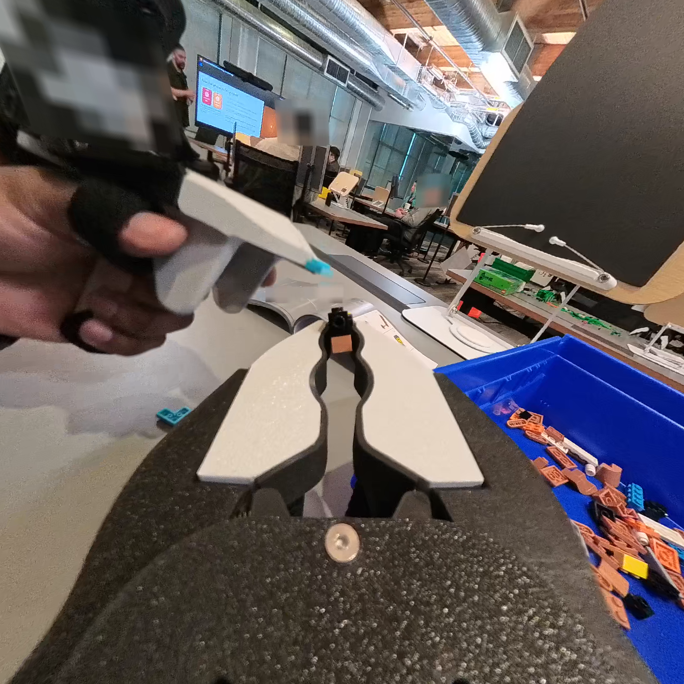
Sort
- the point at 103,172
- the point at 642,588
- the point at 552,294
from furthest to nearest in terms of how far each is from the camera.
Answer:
the point at 552,294, the point at 642,588, the point at 103,172

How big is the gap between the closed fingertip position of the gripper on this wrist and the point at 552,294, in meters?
2.083

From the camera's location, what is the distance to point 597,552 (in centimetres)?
20.5

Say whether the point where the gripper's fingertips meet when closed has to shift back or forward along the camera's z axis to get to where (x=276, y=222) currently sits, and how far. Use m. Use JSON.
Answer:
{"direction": "back", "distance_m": 0.021}

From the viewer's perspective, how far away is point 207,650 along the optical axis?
39 millimetres

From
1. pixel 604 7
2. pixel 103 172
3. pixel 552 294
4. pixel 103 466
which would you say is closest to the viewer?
pixel 103 172

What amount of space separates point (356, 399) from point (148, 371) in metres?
0.181

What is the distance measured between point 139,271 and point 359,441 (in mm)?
122

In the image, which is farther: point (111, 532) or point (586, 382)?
point (586, 382)

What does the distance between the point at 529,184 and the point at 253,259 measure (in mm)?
502

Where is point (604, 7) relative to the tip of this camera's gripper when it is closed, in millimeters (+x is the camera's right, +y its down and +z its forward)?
(405, -509, 298)

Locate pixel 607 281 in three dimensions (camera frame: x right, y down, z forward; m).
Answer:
(0.353, -0.080, 0.382)

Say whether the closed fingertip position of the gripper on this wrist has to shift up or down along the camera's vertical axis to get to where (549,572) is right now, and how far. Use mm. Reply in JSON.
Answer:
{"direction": "down", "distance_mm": 49}

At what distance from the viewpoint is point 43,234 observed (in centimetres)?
12.2

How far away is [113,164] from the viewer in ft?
0.351

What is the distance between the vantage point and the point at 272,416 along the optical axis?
0.258 feet

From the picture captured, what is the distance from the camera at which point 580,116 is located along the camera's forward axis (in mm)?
428

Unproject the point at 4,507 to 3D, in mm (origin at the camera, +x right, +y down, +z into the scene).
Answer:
(-161, 79, 137)

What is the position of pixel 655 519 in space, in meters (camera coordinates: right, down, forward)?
(0.278, 0.157, 0.254)

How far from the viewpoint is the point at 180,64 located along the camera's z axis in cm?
389.8

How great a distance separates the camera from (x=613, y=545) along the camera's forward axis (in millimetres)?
214

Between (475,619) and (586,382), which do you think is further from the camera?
(586,382)

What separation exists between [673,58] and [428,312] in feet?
1.492

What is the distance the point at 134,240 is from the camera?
0.361ft

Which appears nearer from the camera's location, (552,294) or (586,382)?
(586,382)

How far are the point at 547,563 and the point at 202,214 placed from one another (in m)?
0.143

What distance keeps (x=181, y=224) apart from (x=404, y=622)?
0.144 meters
